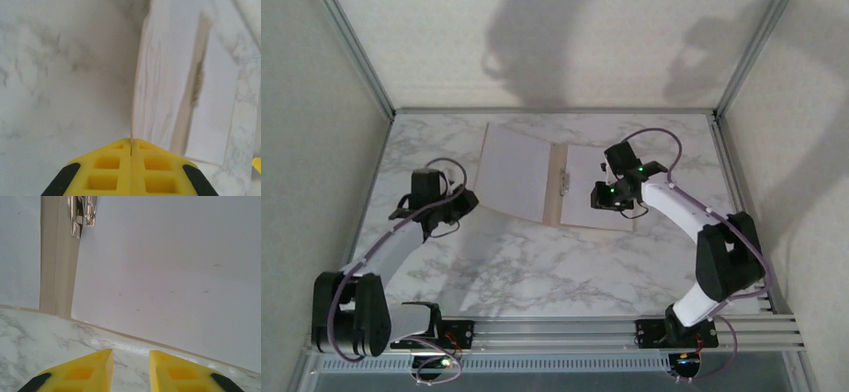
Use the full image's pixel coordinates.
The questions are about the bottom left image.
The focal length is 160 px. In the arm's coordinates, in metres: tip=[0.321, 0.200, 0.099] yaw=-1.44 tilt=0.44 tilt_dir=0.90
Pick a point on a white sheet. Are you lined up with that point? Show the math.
White sheet: pixel (171, 269)
Going straight down, the gripper lands at: (156, 319)
Gap right in the image ≈ 0.014 m
Gap up in the image ≈ 0.054 m
Image right, in the arm's axes = (cos(yaw), sin(yaw)) = (cos(-1.44), sin(-1.44)) = (0.130, -0.991)
Image up, in the arm's axes = (-sin(yaw), cos(yaw)) = (0.991, 0.130)
Move = gap right · image right + gap up · image up = 0.014 · (0.130, -0.991) + 0.054 · (0.991, 0.130) = (0.055, -0.007) m
New position = tip + move = (0.321, 0.200) + (0.055, -0.007) = (0.376, 0.193) m
Length of the move = √(0.055² + (-0.007)²) = 0.055 m
Lined up (within 0.02 m)? 0.055 ≥ 0.02, so no
